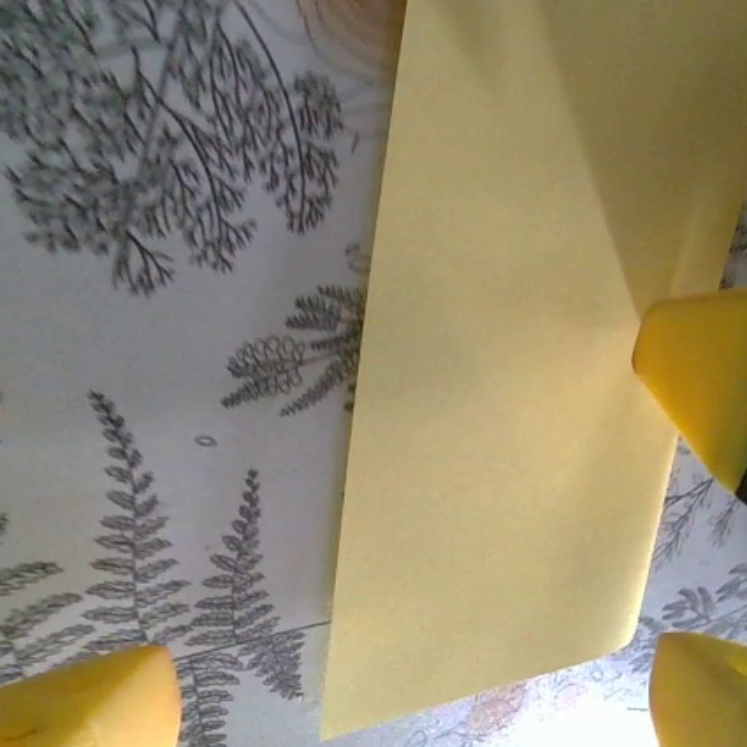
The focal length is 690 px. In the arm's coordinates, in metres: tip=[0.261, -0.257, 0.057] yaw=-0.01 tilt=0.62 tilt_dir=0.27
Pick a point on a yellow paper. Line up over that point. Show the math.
Yellow paper: pixel (573, 141)
Spot straight below the gripper: (290, 562)
Offset right in the image ≈ 0.062 m
Offset up in the image ≈ 0.074 m
Image right, in the arm's axes = (cos(yaw), sin(yaw)) = (cos(-0.01), sin(-0.01)) = (1.000, -0.010)
Image up, in the arm's axes = (-sin(yaw), cos(yaw)) = (0.010, 1.000)
Move = offset right · image right + offset up · image up = 0.062 · (1.000, -0.010) + 0.074 · (0.010, 1.000) = (0.063, 0.073) m
New position = tip + move = (0.261, -0.257) + (0.063, 0.073) = (0.324, -0.184) m
Length of the move = √(0.063² + 0.073²) = 0.096 m
Already lined up (within 0.02 m)? 0.096 ≥ 0.02, so no
